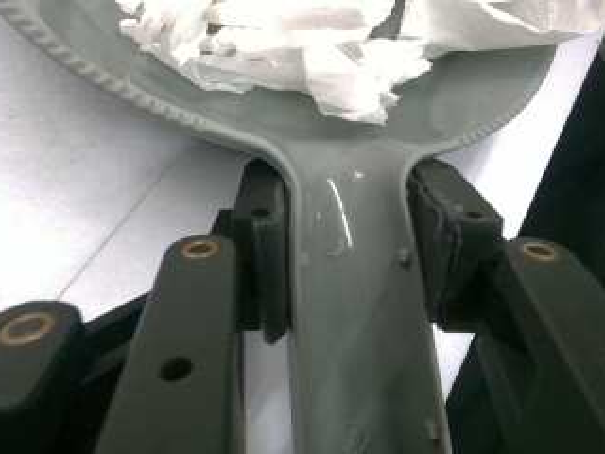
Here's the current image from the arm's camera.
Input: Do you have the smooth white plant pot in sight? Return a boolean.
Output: False
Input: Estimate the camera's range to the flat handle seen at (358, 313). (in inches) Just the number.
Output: 3.3
